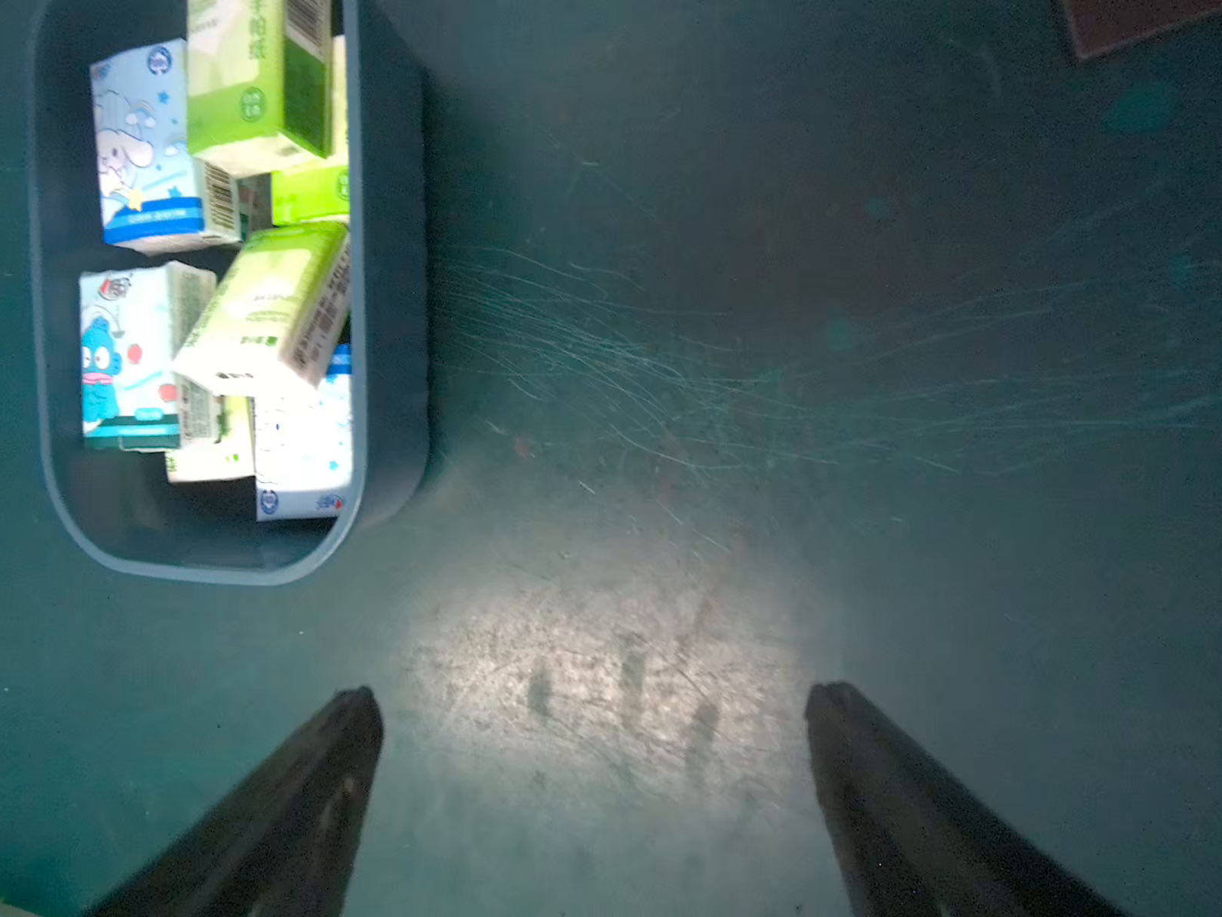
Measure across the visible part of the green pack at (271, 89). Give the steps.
Real size ≈ 5.6 cm
Edge pixels: (188, 89), (329, 89)
Size in pixels = 329 − 188 = 141 px
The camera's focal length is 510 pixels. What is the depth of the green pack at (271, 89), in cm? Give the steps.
Distance = focal length × real size ÷ size in pixels = 510 × 5.6 ÷ 141 = 20.3 cm
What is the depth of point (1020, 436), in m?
0.192
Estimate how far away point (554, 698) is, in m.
0.238
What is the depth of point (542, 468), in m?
0.237
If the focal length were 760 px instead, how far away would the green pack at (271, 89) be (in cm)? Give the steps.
Distance = focal length × real size ÷ size in pixels = 760 × 5.6 ÷ 141 = 30.2 cm
